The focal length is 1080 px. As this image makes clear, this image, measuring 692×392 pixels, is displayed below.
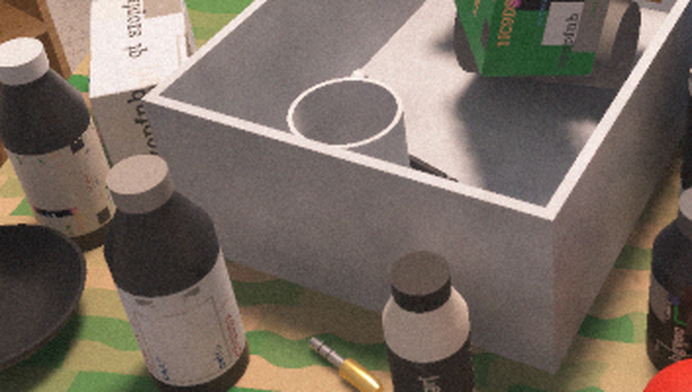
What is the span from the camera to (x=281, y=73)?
75.1 cm

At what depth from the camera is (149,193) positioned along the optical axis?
0.54 metres

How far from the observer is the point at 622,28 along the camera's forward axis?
0.73 meters

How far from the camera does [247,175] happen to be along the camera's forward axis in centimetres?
63.8

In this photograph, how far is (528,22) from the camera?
63.5 centimetres

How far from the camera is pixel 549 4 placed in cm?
62.8

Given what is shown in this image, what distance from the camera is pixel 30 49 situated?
2.168 ft

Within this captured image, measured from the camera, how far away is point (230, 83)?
2.309 ft
